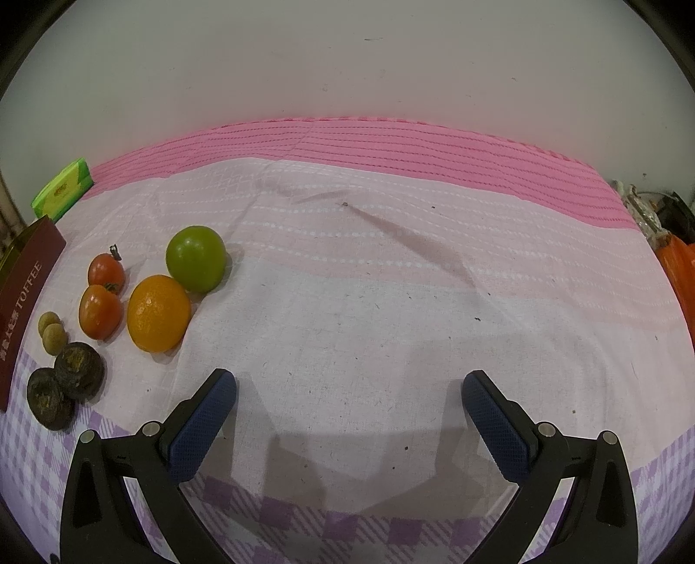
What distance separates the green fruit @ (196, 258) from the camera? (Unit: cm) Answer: about 12.0 centimeters
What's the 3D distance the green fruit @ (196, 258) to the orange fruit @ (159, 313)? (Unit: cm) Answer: about 3.4 centimeters
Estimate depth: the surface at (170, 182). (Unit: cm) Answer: about 22.8 centimeters
